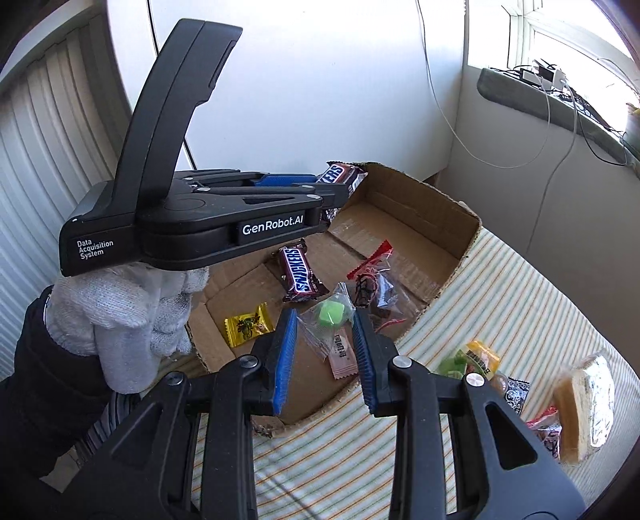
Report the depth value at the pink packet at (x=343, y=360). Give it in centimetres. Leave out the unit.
17.9
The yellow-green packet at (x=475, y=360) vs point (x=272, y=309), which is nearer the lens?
yellow-green packet at (x=475, y=360)
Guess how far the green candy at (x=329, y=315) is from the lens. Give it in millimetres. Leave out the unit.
117
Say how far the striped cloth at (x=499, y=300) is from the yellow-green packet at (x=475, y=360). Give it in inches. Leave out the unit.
3.4
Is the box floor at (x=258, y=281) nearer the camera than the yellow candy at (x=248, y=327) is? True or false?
False
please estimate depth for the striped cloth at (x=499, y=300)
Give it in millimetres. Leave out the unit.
204
